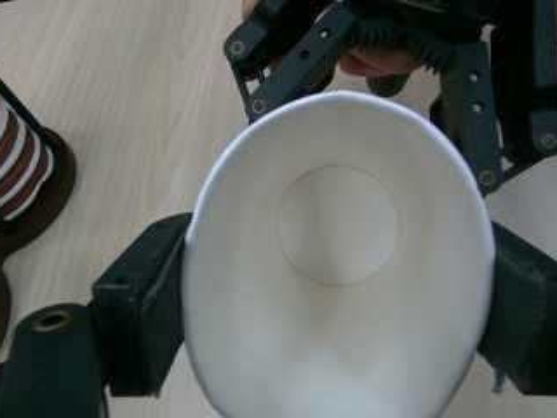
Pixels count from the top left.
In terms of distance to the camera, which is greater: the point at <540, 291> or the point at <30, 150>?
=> the point at <30, 150>
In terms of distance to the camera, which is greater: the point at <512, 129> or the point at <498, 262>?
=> the point at <512, 129>
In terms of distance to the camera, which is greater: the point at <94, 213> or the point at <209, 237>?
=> the point at <94, 213>
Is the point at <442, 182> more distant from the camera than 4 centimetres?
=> yes
